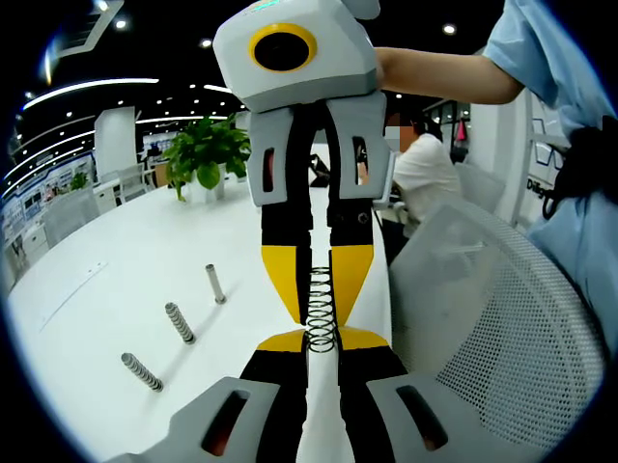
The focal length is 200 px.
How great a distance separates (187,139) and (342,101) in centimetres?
62.7

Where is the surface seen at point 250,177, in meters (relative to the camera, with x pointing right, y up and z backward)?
(-0.039, 0.034, -0.114)

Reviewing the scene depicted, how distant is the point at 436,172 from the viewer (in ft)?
2.222

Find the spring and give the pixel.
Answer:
(319, 323)

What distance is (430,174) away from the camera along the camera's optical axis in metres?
0.682

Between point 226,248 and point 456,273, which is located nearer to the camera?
point 456,273

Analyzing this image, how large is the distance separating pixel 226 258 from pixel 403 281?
0.304 meters

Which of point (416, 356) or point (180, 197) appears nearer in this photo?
point (416, 356)

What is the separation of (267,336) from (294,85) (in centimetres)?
23.5

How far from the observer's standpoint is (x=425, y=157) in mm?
662

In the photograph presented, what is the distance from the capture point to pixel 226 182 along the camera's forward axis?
35.74 inches

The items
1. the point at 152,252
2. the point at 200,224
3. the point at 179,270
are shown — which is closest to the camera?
the point at 179,270

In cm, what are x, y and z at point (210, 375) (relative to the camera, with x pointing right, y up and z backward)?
(-10.9, -14.6, -15.2)

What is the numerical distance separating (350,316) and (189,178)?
25.50 inches

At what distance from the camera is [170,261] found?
0.322 metres

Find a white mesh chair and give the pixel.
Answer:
[502,309]

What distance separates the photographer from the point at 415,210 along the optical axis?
0.796 metres

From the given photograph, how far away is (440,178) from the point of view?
0.686m

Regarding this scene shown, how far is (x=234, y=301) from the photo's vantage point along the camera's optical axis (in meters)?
0.256
